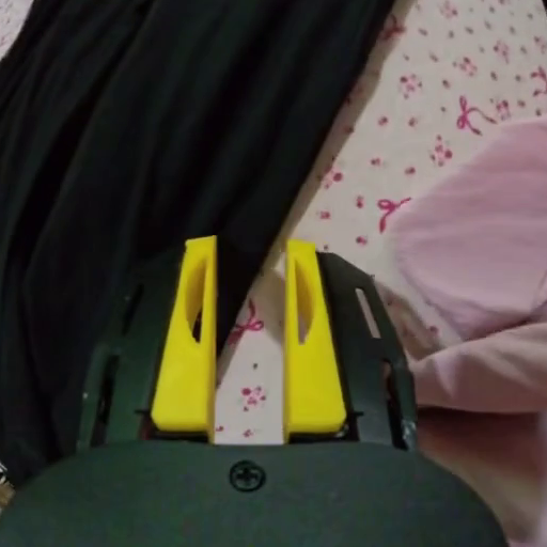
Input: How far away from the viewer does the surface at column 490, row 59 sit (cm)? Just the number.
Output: 17.0
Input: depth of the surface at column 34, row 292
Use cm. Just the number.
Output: 21.7
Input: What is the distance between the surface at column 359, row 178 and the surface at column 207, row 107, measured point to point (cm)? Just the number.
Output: 11.9
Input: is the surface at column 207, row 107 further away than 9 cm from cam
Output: yes
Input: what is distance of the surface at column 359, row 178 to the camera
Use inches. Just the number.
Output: 7.5
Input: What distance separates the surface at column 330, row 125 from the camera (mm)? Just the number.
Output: 186
